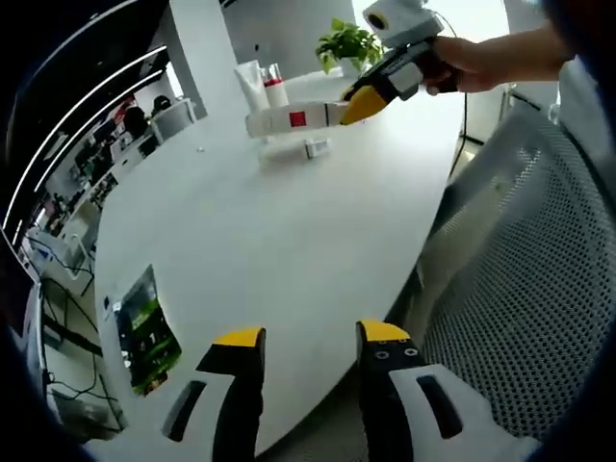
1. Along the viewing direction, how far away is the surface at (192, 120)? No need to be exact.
154 centimeters
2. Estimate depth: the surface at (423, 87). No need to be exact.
64 centimeters
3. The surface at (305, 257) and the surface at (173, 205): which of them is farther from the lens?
the surface at (173, 205)
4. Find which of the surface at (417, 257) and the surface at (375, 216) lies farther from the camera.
the surface at (375, 216)
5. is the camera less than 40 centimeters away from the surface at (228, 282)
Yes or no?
yes
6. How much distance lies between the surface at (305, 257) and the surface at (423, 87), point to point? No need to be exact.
94 centimeters
